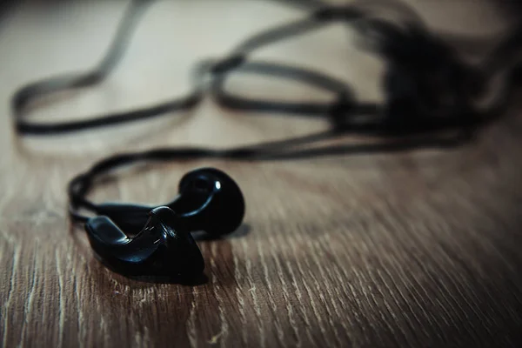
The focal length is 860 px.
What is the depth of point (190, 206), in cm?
18.2
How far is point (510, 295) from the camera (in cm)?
17.2
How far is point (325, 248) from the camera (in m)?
0.186
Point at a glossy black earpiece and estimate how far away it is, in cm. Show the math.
Location: (190, 206)
Edge pixels: (97, 213), (244, 199)
Apparent size = √((244 − 97)² + (213 − 199)²) = 148 px
Actual size ≈ 3.1 cm
Distance = focal length × actual size ÷ apparent size = 860 × 3.1 ÷ 148 = 18.0 cm
